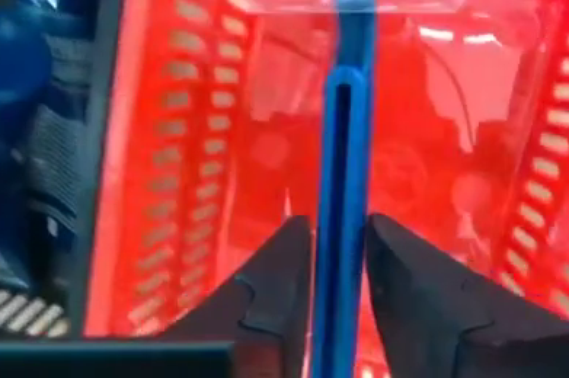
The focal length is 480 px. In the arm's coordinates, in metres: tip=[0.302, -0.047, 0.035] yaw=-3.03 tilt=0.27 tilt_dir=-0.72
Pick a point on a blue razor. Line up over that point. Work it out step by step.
Blue razor: at (339, 119)
Where the gripper would land: (347, 241)
Offset right in the image ≈ -0.002 m
Offset up in the image ≈ 0.028 m
Image right, in the arm's axes = (cos(yaw), sin(yaw)) = (cos(-3.03), sin(-3.03)) = (-0.994, -0.111)
Image up, in the arm's axes = (-sin(yaw), cos(yaw)) = (0.111, -0.994)
Move = offset right × image right + offset up × image up = -0.002 × (-0.994, -0.111) + 0.028 × (0.111, -0.994) = (0.005, -0.028) m
New position = tip + move = (0.302, -0.047) + (0.005, -0.028) = (0.307, -0.075) m
Distance to move = √(0.005² + (-0.028)²) = 0.028 m
Lined up to begin with (within 0.02 m)? 0.028 ≥ 0.02, so no
